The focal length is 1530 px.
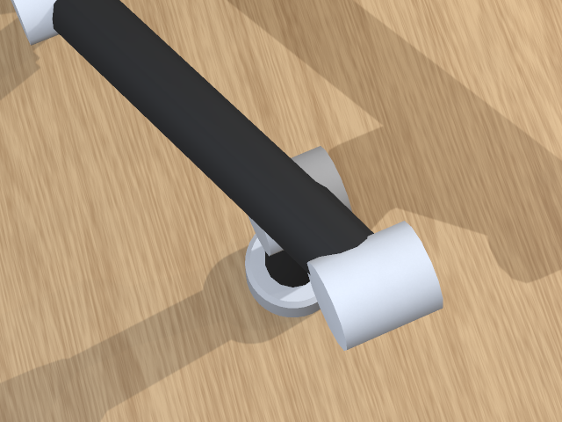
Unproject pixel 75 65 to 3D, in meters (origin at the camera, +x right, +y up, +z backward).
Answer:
(-0.173, 0.122, -1.280)

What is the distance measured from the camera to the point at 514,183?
1245mm

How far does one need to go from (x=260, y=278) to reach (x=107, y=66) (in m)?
0.28

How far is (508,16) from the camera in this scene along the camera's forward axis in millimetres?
1295

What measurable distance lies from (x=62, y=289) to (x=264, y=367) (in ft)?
0.57

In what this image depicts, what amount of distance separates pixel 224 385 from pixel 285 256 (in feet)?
0.46

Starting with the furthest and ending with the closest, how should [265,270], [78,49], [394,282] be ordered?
[265,270]
[78,49]
[394,282]

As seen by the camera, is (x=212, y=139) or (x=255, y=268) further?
(x=255, y=268)

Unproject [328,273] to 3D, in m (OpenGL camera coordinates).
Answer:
(0.027, -0.036, -0.873)

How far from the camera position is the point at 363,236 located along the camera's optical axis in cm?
89.2

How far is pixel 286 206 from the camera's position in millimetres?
902

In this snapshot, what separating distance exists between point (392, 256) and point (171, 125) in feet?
0.55

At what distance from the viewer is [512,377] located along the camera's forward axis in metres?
1.19

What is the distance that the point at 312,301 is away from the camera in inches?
46.37

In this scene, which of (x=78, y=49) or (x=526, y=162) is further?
(x=526, y=162)

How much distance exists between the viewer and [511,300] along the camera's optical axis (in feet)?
3.98

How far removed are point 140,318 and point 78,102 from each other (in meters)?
0.19

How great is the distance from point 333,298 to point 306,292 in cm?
31.2

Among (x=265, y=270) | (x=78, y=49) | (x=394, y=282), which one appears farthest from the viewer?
(x=265, y=270)

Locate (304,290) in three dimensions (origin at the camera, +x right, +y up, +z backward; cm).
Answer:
(1.8, -6.1, -117.8)

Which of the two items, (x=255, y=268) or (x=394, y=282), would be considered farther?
(x=255, y=268)

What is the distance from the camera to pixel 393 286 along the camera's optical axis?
87.1 centimetres

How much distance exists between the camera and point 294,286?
117.6 centimetres
